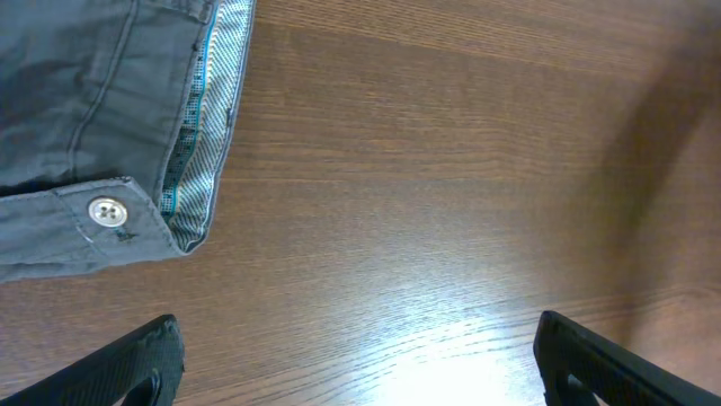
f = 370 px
To hold on to the part of the garment seen at [124, 68] with a single half-width crop, which side should I cut away, left or right?
1) left 2) right
2)
If the two vertical halves of the frame changed places, would the part of the garment seen at [124, 68] be found to the left of the centre line?
1) no 2) yes
1)
Which way should the camera turn, left or right, for the small metal button seen at [106, 209] to leave the frame before whatever is at the centre of the current view does?
1) left 2) right
2)
